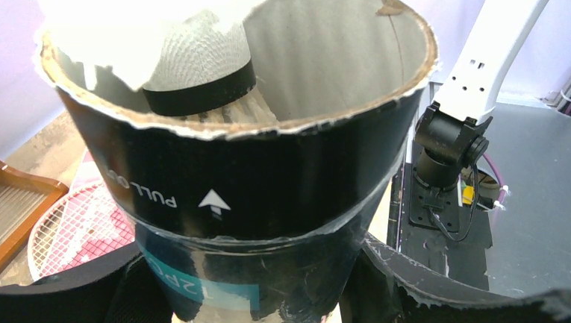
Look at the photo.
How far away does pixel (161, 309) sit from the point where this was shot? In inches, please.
Around 4.4 in.
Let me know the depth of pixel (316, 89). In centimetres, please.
About 11.3 cm.
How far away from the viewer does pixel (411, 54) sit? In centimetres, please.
Pixel (411, 54) sits about 7.7 cm away.
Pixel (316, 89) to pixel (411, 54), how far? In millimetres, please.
It comes to 41 mm.
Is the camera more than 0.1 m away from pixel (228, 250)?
Nope.
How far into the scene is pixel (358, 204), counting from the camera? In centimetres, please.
That's 6.4 cm.
